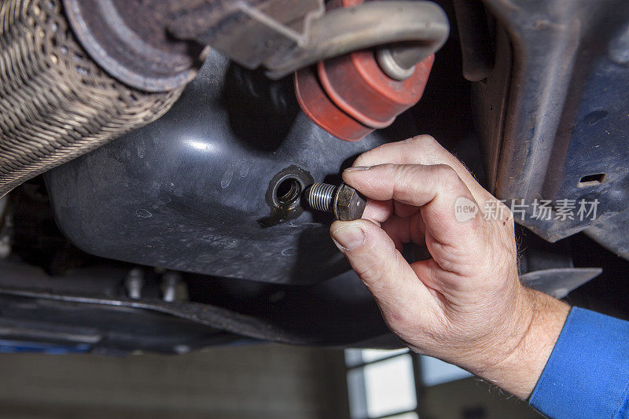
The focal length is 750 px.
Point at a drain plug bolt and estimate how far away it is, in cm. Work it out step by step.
Position in the image: (336, 200)
Opposite edges: (306, 192), (364, 207)
Size in pixels = √((364 - 306)² + (207 - 192)²) = 60 px
Physical size ≈ 2.7 cm
Distance from the camera = focal length × physical size / size in pixels = 750 × 2.7 / 60 = 33.8 cm
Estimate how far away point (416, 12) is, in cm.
24.9
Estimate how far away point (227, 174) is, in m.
0.327
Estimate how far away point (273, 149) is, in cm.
33.5
